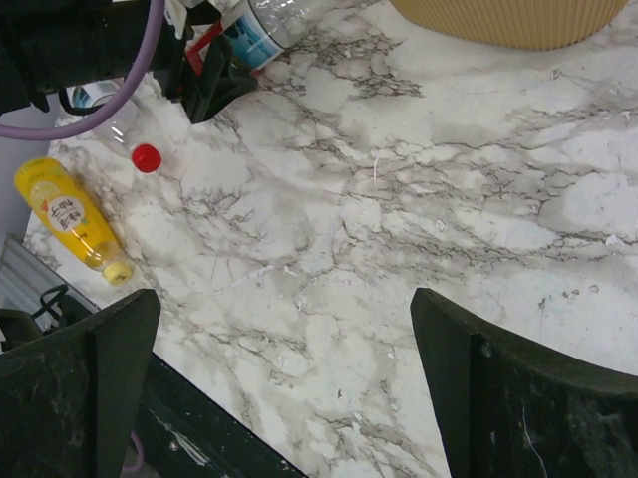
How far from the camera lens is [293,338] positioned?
0.438 meters

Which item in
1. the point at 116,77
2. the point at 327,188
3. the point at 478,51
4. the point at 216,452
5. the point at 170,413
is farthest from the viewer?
the point at 170,413

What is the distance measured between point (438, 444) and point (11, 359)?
0.360m

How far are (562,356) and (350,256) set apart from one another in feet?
1.068

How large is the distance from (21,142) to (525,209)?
722mm

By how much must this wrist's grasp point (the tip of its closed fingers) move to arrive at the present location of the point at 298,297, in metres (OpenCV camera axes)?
(-0.008, 0.040, 0.289)

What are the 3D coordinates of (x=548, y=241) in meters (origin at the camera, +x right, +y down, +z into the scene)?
(0.176, 0.002, 0.336)

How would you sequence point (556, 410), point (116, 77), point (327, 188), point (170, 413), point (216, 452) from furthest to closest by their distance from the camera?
point (170, 413), point (216, 452), point (327, 188), point (116, 77), point (556, 410)

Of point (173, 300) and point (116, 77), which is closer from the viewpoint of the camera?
point (116, 77)

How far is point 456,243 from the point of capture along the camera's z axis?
368 mm

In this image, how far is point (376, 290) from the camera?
0.399m

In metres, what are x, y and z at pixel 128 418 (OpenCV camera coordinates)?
(-0.054, 0.051, 0.118)

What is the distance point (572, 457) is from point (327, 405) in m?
0.376

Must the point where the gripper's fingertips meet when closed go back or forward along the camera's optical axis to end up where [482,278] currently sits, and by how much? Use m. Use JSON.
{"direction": "forward", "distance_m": 0.209}

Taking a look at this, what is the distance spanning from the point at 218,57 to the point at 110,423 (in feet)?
1.011

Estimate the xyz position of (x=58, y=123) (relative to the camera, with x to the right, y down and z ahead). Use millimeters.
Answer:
(-408, -180, 656)

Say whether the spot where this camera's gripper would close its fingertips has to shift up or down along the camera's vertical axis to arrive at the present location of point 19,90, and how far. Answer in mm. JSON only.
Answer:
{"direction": "up", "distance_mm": 123}

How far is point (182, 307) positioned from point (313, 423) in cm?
20.7

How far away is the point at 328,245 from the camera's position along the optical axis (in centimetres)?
42.5

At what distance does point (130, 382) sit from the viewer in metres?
0.120

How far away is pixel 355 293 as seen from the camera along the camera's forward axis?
0.409 meters

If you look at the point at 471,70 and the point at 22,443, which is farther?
the point at 471,70

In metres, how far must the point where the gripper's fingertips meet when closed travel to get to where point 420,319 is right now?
0.046

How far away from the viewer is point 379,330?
1.299 ft

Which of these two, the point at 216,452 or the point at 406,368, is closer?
the point at 406,368

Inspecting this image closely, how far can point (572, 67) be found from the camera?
335mm

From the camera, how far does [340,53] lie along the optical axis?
1.408 feet
